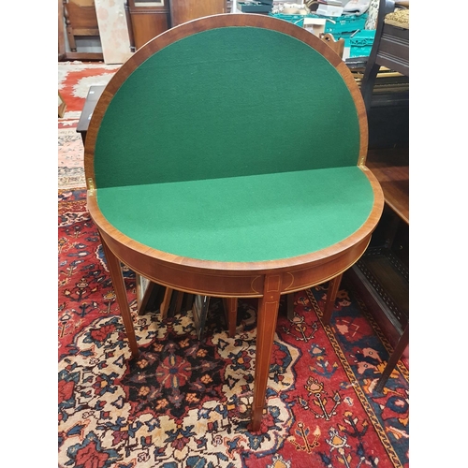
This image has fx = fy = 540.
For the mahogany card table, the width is 0.80 m.
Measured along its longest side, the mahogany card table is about 1.18 m.
